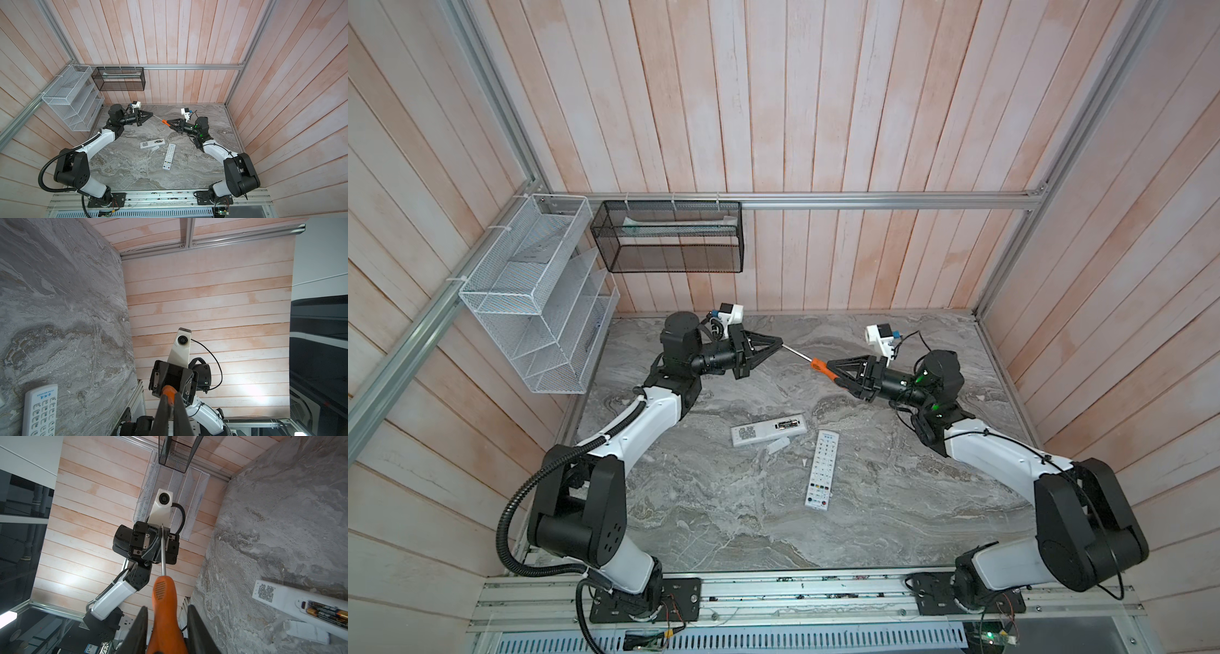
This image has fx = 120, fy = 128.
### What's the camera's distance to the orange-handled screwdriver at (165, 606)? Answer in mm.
89 millimetres

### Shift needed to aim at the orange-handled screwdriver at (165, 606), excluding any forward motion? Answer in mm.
Right 1 millimetre; up 9 millimetres

